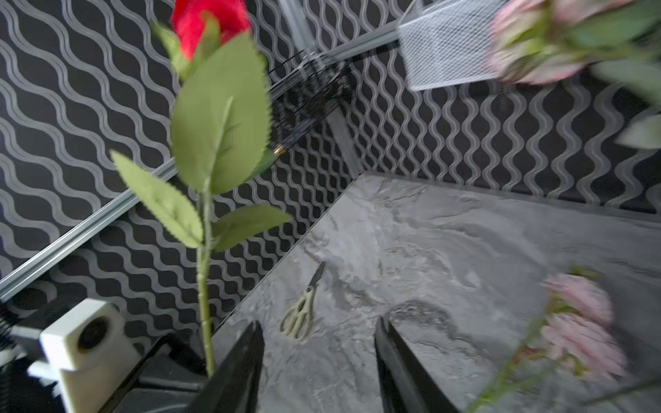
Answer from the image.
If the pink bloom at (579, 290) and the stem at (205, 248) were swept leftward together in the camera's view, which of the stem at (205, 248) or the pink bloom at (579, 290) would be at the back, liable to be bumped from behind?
The pink bloom.
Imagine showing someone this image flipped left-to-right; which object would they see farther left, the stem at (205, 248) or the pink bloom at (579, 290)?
The pink bloom.
